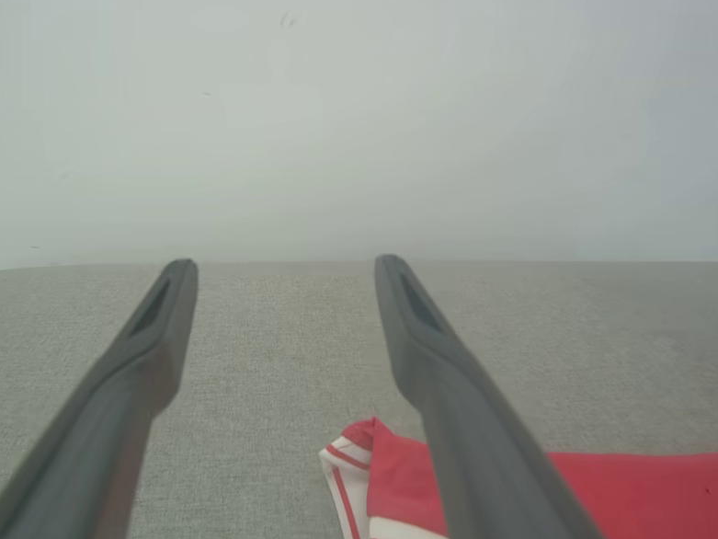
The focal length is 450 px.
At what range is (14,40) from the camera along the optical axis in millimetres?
490

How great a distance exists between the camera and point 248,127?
0.598 meters

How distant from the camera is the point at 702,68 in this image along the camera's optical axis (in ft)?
2.243

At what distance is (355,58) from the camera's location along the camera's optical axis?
22.81 inches

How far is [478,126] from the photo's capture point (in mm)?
661

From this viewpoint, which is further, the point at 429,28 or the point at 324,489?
the point at 429,28

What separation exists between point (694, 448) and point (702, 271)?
13.96 inches

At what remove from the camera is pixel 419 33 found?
0.580 m

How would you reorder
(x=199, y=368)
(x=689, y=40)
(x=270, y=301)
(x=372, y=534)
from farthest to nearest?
(x=689, y=40)
(x=270, y=301)
(x=199, y=368)
(x=372, y=534)

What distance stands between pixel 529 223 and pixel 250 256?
45.1cm

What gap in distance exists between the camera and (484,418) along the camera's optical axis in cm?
6.8

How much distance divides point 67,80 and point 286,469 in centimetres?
55.5

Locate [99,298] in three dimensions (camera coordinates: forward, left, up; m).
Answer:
(0.406, 0.246, -0.028)

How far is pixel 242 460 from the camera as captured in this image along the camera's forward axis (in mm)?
268

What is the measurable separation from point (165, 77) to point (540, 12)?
1.649ft

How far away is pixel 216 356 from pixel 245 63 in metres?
0.399

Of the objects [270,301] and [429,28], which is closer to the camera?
[270,301]

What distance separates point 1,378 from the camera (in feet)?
0.989

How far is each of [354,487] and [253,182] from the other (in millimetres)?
478

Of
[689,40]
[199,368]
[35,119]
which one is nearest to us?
[199,368]

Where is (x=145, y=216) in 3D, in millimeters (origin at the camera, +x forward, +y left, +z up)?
(638, 318, 79)

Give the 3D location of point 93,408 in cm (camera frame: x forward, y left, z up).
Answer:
(6.4, 3.9, -2.1)

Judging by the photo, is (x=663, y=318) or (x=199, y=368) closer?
(x=199, y=368)
